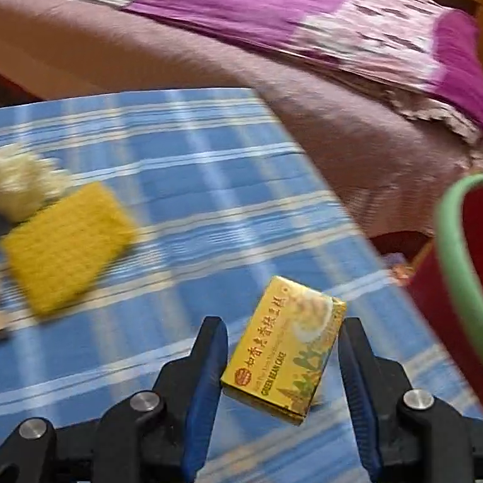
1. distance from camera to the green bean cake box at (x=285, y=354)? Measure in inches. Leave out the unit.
4
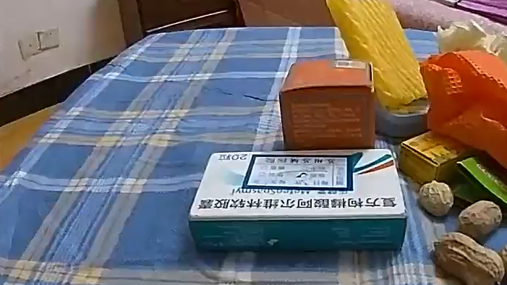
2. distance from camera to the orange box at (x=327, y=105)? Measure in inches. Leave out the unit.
8
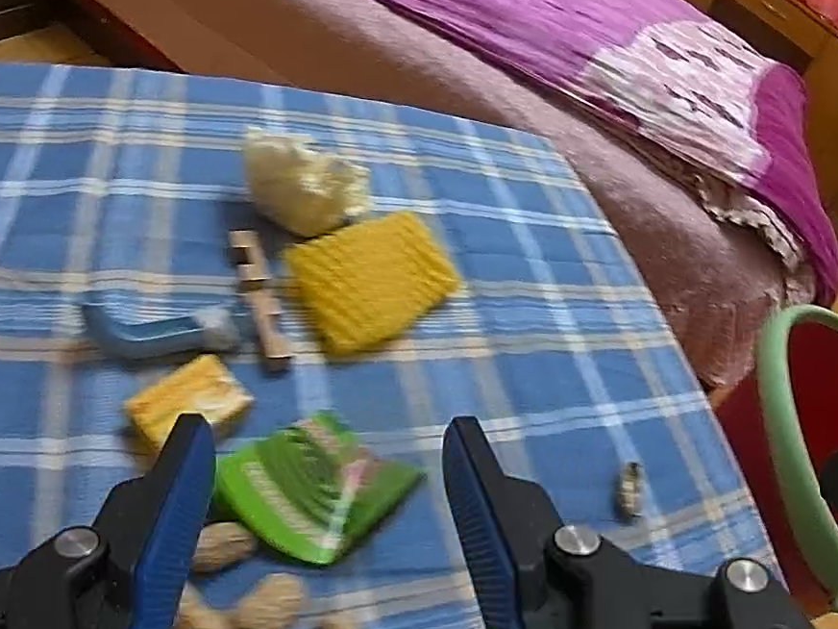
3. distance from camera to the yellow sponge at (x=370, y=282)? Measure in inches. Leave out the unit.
11
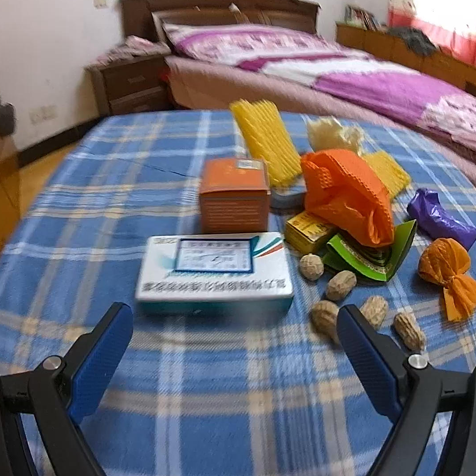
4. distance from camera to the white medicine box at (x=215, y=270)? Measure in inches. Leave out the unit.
6
